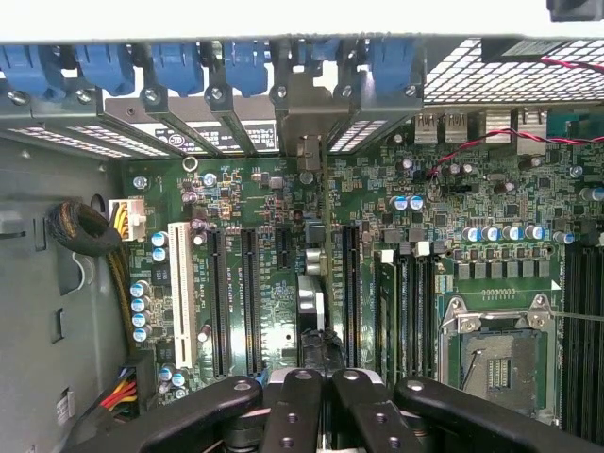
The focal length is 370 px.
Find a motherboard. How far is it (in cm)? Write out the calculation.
Pixel: (437, 266)
Edge pixels: (131, 270), (565, 284)
Apparent size = √((565 - 131)² + (284 - 270)²) = 434 px
Real size ≈ 27.5 cm
Depth = focal length · real size / apparent size = 370 · 27.5 / 434 = 23.4 cm
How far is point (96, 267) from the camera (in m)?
0.20
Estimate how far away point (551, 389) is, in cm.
24.1
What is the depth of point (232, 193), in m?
0.23
